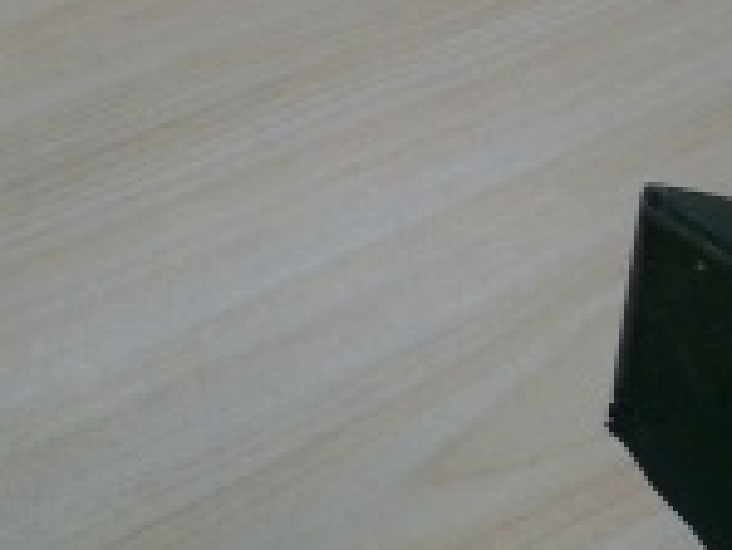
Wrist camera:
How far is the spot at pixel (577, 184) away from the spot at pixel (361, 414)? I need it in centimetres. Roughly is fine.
7cm

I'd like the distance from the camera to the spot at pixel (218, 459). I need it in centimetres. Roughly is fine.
17cm

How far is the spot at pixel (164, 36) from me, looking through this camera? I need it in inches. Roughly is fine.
8in

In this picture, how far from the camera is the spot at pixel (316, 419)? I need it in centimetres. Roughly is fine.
18cm

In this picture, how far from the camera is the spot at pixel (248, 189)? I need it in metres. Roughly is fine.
0.20m

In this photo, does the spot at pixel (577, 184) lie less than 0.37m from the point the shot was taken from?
yes

